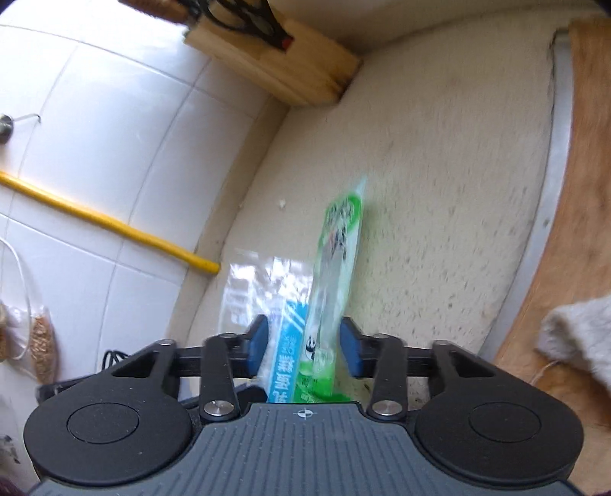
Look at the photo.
point (194, 216) depth from viewpoint = 45.5 cm
point (200, 115) depth from viewpoint = 40.3 cm
point (520, 245) depth from viewpoint = 10.3 cm
